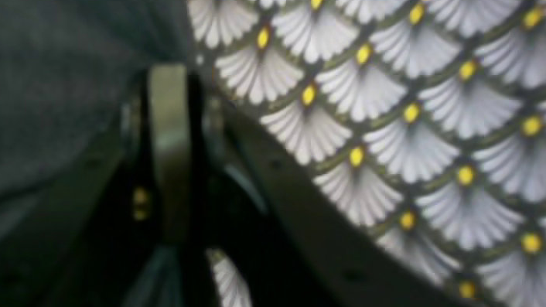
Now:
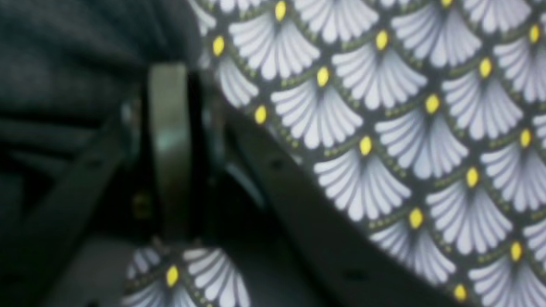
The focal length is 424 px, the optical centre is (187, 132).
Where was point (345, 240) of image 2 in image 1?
on the gripper
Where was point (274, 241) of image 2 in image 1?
on the gripper
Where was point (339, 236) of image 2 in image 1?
on the gripper
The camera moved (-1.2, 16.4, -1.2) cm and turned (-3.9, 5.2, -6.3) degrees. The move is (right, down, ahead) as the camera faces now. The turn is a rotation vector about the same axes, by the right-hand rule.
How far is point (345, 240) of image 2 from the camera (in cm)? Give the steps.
Same point in image 1: it moves with the camera, so can't triangulate
Depth by eye ≈ 6.4 cm
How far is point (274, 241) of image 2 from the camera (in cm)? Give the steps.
Same point in image 1: it moves with the camera, so can't triangulate
Depth by eye ≈ 7.2 cm
